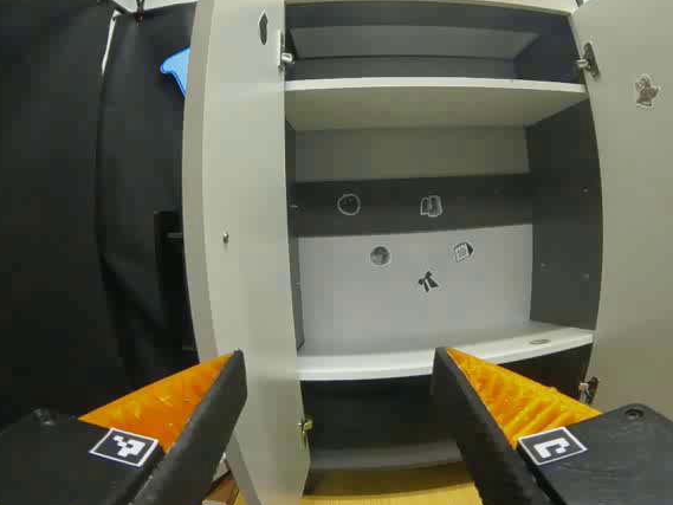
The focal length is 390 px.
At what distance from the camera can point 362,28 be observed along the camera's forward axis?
21.63 inches

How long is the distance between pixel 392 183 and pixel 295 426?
534mm

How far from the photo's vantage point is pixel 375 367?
20.57 inches

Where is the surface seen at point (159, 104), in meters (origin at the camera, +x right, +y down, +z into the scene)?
(-0.533, -0.471, 0.946)

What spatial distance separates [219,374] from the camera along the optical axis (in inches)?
5.38

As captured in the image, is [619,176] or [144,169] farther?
[144,169]

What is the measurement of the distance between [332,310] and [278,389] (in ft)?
1.308

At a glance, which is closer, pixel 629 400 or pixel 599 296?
pixel 629 400

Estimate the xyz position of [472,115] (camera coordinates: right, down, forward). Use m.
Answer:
(0.256, -0.283, 0.627)

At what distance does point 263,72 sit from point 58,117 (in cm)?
77.3

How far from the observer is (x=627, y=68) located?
0.348 m

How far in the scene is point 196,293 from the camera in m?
0.225

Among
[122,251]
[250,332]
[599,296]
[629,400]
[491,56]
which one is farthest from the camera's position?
[122,251]

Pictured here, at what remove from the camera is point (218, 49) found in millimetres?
222

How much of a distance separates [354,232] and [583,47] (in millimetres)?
583

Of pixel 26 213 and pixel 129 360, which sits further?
pixel 129 360

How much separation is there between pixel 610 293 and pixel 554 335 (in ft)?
0.444

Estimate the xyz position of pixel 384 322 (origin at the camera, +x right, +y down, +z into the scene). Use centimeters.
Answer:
(10.0, 16.9, 78.1)

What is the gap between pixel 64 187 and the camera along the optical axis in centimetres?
78.2

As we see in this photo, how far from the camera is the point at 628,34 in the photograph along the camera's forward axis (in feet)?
1.048

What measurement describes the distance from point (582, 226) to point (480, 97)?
0.303m

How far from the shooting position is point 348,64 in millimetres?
694

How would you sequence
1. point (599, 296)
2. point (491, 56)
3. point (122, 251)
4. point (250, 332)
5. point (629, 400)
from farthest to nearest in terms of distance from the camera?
point (122, 251) → point (491, 56) → point (599, 296) → point (629, 400) → point (250, 332)
